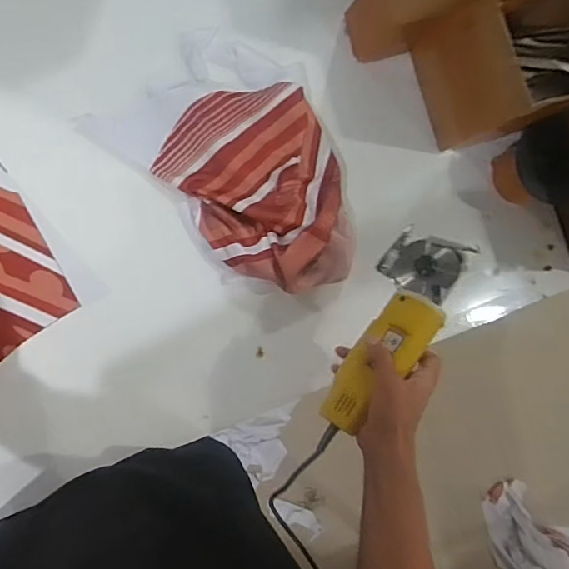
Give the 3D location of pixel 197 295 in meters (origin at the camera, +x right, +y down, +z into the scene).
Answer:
(-0.115, 0.014, 0.654)

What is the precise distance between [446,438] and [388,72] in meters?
1.195

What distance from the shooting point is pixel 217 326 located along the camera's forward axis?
662 millimetres

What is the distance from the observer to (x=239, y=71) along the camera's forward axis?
0.691m

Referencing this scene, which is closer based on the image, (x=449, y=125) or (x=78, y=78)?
(x=78, y=78)

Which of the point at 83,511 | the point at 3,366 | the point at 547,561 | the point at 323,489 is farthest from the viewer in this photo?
the point at 547,561

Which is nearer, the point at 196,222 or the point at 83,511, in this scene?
the point at 83,511

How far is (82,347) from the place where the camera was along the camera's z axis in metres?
0.593

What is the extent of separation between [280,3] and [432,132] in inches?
10.78

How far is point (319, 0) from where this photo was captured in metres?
0.745

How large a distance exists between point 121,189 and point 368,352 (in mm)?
354

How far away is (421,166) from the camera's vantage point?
0.793 m

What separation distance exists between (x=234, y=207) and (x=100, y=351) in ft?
0.814

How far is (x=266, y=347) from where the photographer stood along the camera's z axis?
681 millimetres

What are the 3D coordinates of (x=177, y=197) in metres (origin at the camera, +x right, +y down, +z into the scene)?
(-0.140, -0.112, 0.644)

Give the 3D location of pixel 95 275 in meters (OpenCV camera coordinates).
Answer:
(-0.236, -0.012, 0.604)

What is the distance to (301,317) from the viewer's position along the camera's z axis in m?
0.695

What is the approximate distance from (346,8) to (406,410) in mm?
539

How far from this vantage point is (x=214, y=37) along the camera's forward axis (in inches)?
26.59

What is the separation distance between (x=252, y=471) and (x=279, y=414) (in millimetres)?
183

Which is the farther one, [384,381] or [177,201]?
[177,201]

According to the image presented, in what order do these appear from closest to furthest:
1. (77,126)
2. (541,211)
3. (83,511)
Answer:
(83,511) → (77,126) → (541,211)

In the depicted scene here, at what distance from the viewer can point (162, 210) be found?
63.6cm
